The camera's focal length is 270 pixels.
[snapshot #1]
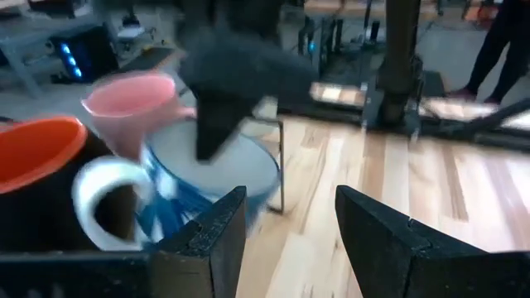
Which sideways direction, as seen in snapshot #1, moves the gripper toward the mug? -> left
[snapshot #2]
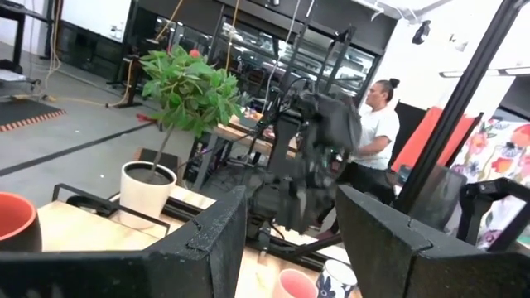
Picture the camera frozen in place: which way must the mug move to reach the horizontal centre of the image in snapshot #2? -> right
